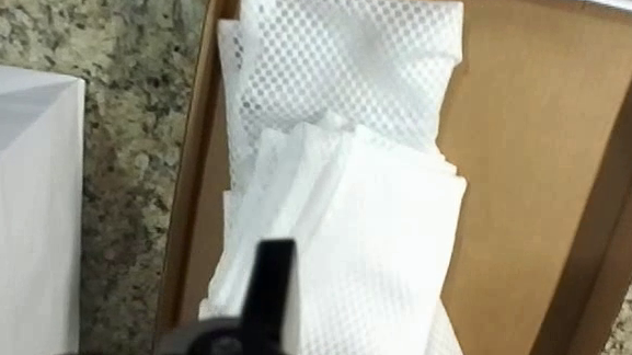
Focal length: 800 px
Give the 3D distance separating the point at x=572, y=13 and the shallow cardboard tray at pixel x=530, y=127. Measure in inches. Approximately 3.3 in.
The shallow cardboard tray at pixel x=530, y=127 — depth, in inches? That's 22.1 in.
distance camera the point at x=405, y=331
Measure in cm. Approximately 53.3 cm.
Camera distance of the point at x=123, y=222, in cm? 59.6 cm from the camera.
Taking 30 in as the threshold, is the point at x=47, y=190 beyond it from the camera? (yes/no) no
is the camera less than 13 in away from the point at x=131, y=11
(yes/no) no
